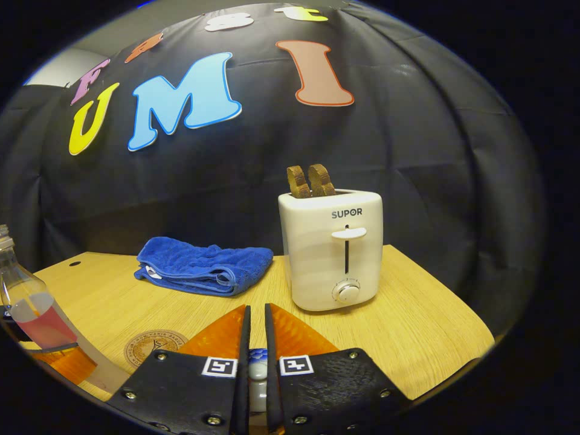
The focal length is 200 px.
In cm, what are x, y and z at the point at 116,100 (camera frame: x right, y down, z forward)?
(-53.8, -46.2, 32.9)

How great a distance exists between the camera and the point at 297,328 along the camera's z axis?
0.319 feet

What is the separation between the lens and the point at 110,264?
0.37 m

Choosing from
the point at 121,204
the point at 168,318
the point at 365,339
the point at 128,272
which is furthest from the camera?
the point at 121,204

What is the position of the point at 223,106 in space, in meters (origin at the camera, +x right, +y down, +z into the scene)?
(-0.138, -0.295, 0.363)

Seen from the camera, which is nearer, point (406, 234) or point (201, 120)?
point (201, 120)

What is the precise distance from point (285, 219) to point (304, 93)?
0.39 meters

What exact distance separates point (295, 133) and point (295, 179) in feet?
0.66

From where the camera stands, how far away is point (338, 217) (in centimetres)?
20.0

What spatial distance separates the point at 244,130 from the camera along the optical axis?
0.39 meters

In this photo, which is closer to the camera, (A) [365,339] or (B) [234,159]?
(A) [365,339]

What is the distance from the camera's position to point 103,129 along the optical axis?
0.34m

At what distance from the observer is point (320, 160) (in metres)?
0.43

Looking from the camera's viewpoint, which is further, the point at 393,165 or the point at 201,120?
the point at 393,165

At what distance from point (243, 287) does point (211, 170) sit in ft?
0.97

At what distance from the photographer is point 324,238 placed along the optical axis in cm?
20.5

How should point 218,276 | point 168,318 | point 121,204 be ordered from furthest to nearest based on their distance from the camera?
point 121,204, point 218,276, point 168,318

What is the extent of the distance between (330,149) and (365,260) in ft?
1.03

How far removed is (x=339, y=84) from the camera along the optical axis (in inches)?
15.50

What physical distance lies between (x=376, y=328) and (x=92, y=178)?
80.2 cm

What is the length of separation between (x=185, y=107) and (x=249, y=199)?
1.031 feet

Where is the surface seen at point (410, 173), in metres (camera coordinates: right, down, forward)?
(0.302, -0.120, 0.403)

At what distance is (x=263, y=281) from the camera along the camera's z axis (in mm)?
338
